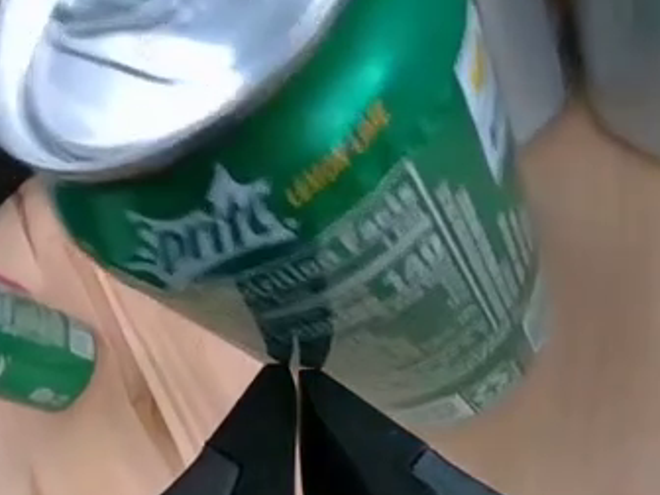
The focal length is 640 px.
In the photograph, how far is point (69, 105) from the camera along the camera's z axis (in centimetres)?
7.3

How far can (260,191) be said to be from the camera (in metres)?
0.074

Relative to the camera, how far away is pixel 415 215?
3.41 inches

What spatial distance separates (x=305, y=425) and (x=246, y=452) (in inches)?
0.65

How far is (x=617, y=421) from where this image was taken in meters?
0.150

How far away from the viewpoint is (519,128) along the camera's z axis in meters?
0.182

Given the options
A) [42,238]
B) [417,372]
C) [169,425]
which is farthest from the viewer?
[42,238]

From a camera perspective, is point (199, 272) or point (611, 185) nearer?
point (199, 272)

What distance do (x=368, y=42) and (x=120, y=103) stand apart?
0.029 meters

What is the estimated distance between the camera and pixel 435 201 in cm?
8.8

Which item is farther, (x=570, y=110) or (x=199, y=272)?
(x=570, y=110)

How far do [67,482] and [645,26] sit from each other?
387 millimetres

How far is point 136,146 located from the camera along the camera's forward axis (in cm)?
6.9

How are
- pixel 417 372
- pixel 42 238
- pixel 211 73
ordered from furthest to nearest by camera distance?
pixel 42 238, pixel 417 372, pixel 211 73

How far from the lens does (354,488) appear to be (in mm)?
68

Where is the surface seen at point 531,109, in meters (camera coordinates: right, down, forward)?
(0.052, -0.036, 0.177)

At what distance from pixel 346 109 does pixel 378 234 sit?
19mm

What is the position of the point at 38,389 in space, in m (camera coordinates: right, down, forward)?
(-0.178, 0.087, 0.365)

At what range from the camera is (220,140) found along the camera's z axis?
70mm

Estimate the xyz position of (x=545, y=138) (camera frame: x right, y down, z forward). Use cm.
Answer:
(5.8, -3.0, 18.6)

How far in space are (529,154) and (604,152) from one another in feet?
0.060

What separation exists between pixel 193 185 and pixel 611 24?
0.098m

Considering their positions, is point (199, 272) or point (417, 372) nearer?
point (199, 272)
